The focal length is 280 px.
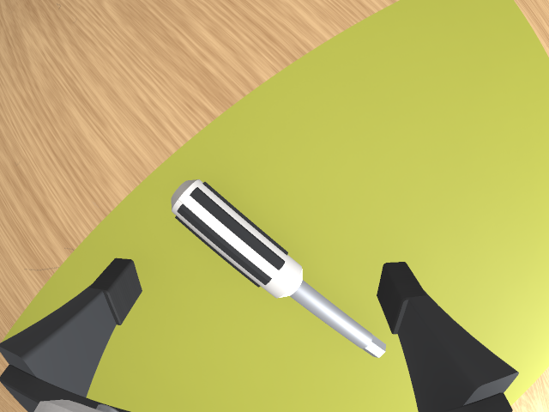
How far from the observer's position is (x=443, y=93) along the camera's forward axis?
0.10 metres

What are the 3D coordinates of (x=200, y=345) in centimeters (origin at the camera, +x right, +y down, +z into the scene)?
(-3.2, 6.0, 10.9)

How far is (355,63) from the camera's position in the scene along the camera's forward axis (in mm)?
97

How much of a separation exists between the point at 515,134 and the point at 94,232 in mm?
200

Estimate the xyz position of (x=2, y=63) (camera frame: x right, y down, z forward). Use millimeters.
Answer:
(-151, -79, 91)

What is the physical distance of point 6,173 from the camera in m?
0.10

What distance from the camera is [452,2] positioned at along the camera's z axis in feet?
0.31

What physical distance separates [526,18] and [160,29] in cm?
20.0

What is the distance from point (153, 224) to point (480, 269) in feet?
0.48

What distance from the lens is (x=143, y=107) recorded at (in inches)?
3.86

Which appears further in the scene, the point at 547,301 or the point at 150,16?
the point at 547,301

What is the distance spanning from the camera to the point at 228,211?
0.09 meters

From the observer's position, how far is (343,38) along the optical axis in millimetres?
96

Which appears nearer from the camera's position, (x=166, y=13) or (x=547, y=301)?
(x=166, y=13)

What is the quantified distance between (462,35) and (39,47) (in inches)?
8.08

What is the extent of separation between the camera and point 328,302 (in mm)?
98

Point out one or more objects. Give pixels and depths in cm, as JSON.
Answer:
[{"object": "screwdriver", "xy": [260, 257], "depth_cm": 9.0}]
